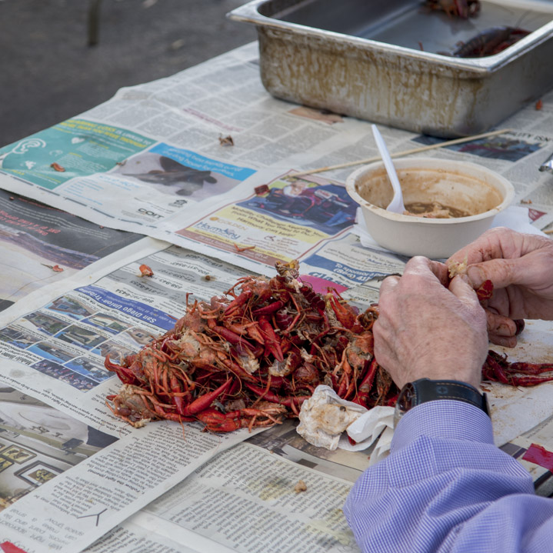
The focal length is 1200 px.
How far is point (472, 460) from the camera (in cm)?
76.0
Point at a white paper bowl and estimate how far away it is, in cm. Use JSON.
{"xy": [429, 188], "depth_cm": 112.1}
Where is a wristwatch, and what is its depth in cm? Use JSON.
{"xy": [438, 392], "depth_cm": 79.5}
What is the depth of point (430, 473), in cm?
75.9
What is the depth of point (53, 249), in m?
1.09
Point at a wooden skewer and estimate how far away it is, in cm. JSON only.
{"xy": [404, 151], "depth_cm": 128.1}
